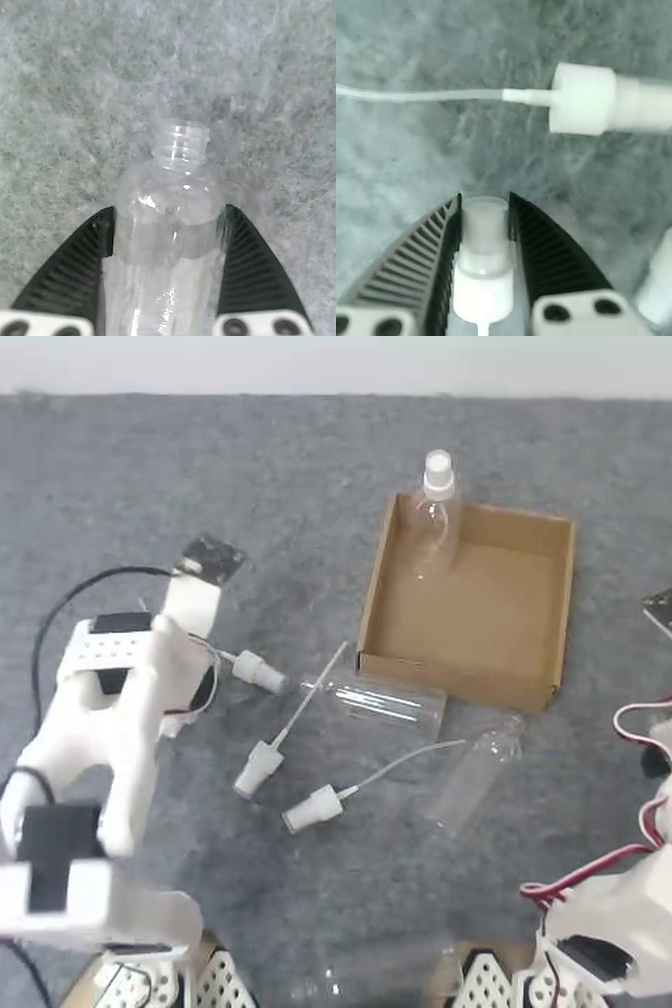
Give me the depth of the spot at (85,97).
Answer: 11.9 cm
Which is closest to the camera between the spot at (57,271) and the spot at (152,272)?
Answer: the spot at (57,271)
How distant is the spot at (85,97) from the spot at (139,255)?
Answer: 6.8 cm
Nearer to camera: the spot at (178,39), or the spot at (178,316)?
Answer: the spot at (178,39)
what depth is the spot at (139,255) at
Answer: 13.3 cm
depth of the spot at (23,97)
Answer: 12.0 cm
